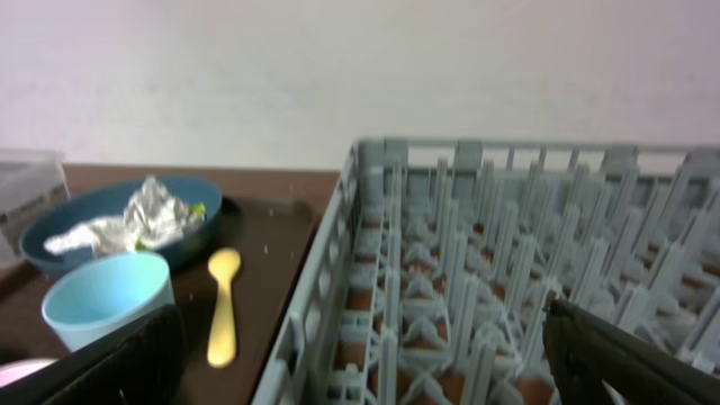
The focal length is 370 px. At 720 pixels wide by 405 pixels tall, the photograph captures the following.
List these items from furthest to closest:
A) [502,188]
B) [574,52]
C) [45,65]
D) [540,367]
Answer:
[45,65]
[574,52]
[502,188]
[540,367]

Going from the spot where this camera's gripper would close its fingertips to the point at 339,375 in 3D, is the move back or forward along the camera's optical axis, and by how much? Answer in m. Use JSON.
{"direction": "forward", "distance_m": 0.172}

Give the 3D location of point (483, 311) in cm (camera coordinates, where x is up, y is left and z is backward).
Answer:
(-9.8, -11.3, -32.3)

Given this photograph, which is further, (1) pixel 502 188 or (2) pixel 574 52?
(2) pixel 574 52

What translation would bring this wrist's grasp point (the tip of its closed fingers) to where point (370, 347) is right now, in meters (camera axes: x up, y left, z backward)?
(-0.082, -0.011, -0.195)

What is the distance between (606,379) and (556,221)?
0.401 m

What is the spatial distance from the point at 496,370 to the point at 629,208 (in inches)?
12.27

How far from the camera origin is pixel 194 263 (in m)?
0.407

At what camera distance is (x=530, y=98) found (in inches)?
21.59

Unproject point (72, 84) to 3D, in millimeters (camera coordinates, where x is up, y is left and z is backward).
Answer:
(196, 481, -612)

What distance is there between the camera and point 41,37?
581mm

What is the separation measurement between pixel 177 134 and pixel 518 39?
567 mm

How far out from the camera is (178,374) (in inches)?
3.66

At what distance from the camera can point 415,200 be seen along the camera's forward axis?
50.6cm

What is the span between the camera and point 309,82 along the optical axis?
1.871ft

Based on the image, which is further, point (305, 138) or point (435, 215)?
point (305, 138)

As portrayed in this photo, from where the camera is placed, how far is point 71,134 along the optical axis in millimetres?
656

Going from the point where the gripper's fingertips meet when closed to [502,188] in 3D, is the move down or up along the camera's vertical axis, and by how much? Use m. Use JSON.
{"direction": "up", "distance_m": 0.048}

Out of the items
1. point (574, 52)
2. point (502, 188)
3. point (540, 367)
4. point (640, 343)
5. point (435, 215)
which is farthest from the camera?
point (574, 52)

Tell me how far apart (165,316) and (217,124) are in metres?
0.585

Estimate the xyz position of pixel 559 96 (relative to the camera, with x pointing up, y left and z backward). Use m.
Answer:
(0.156, -0.304, -0.543)

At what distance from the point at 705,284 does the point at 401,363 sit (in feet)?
1.039

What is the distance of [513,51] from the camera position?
0.521 meters

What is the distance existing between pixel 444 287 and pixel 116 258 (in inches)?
11.36

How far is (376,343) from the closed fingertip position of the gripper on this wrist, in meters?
0.221

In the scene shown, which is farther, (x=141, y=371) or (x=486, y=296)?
(x=486, y=296)

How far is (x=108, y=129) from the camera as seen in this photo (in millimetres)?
644
